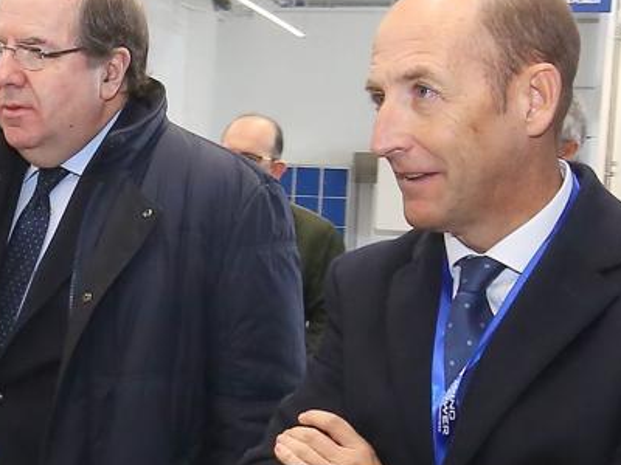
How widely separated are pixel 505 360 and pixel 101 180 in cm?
88

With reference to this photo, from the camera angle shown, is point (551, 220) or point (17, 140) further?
point (17, 140)

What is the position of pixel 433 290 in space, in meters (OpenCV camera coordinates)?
(0.17, 0.08, 1.23)

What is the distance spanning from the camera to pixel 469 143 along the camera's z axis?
1153 mm

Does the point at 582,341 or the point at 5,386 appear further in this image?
the point at 5,386

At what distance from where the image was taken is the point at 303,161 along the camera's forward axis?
12887mm

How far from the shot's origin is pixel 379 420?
119 centimetres

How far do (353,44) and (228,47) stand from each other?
5.86 feet

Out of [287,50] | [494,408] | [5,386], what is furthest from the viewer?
[287,50]

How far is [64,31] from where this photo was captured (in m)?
1.66

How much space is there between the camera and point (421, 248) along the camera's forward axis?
4.22 ft

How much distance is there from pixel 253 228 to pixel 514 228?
628mm

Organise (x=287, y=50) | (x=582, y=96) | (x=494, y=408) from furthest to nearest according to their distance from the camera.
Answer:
(x=287, y=50) → (x=582, y=96) → (x=494, y=408)

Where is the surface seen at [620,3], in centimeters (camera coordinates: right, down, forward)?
(168, -124, 493)

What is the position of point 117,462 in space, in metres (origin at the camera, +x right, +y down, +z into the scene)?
(-0.33, 0.40, 1.58)

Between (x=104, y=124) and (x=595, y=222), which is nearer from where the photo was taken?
(x=595, y=222)

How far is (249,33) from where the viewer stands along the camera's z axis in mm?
13109

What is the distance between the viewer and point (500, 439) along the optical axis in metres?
1.08

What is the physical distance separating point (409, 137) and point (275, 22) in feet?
38.2

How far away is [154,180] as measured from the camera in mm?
1675

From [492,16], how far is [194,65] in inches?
443

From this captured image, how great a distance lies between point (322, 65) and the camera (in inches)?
509

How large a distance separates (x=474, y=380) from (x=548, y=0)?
49cm
